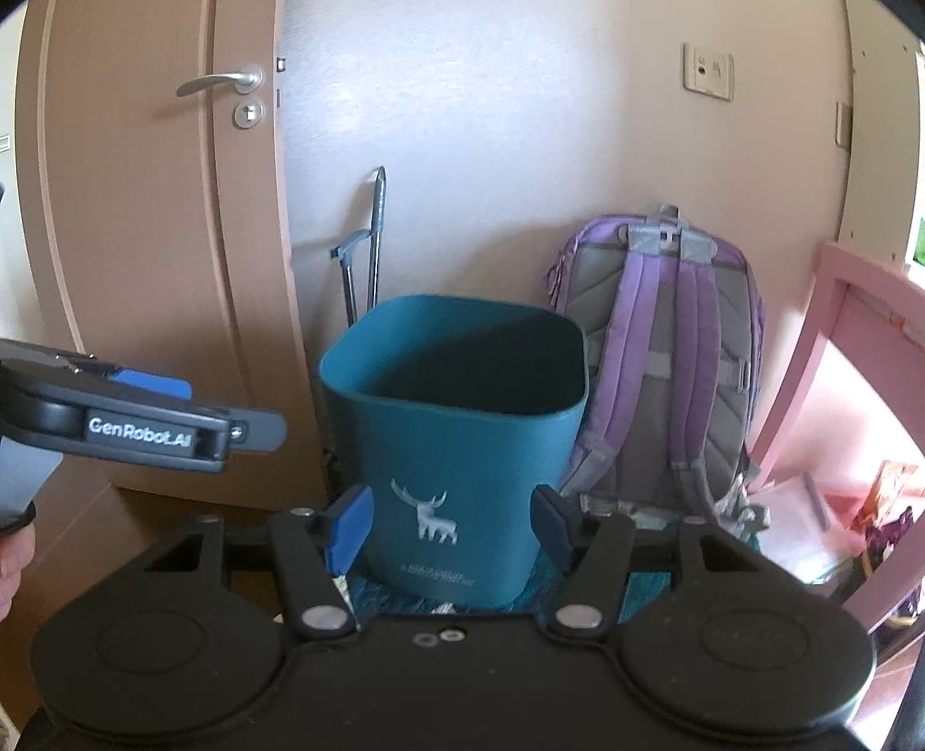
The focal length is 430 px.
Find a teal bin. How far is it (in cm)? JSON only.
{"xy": [457, 463], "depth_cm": 31.8}
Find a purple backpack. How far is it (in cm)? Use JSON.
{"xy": [666, 303], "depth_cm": 54.4}
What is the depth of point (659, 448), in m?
0.56
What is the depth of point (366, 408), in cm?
30.8
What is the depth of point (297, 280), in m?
0.82
